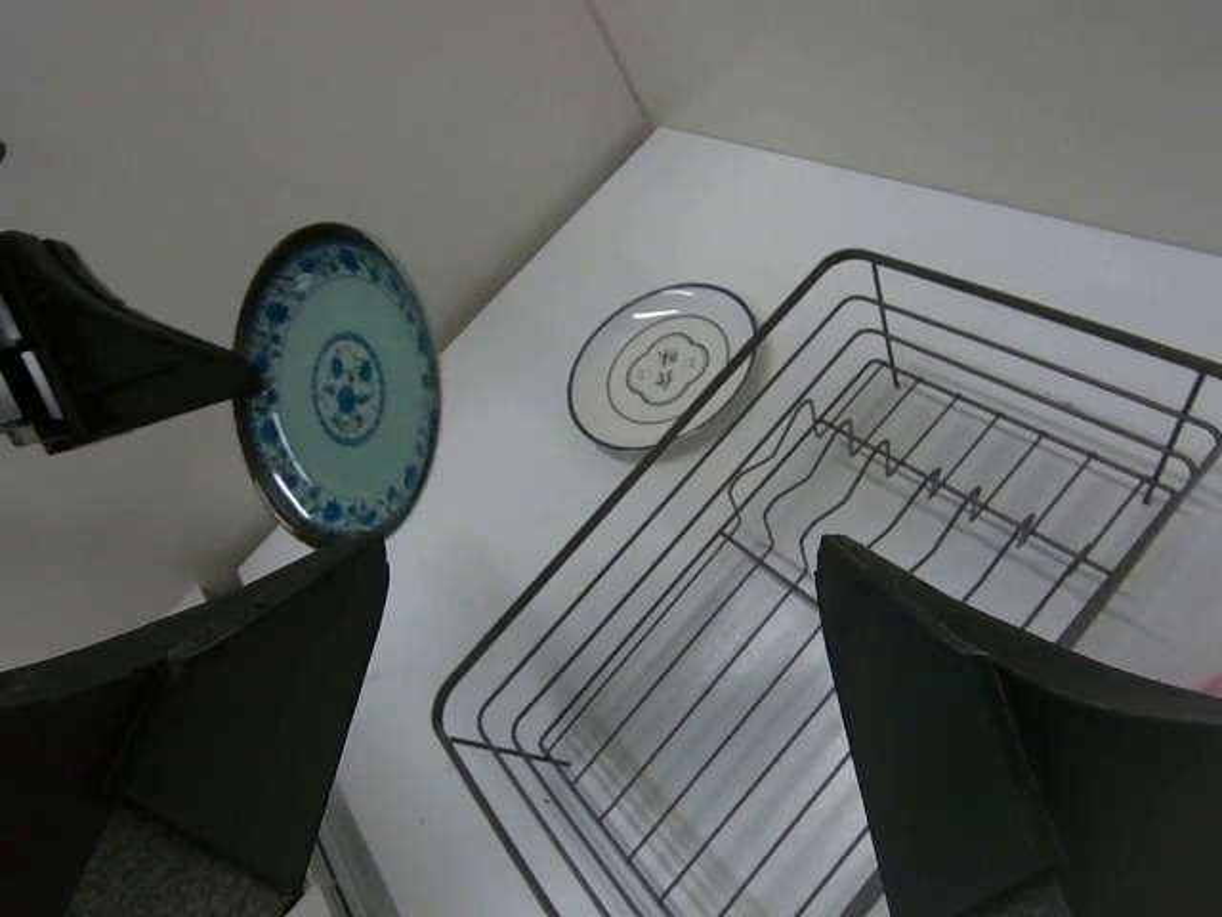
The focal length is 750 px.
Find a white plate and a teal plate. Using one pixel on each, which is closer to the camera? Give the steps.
White plate: at (652, 358), depth: about 68.0 cm
Teal plate: at (337, 430), depth: about 36.3 cm
Depths: 36.3 < 68.0
Closer: teal plate
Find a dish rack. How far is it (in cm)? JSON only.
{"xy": [642, 730], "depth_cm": 50.0}
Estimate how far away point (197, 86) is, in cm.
62.2
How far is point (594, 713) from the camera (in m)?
0.52
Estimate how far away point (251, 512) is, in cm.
81.5
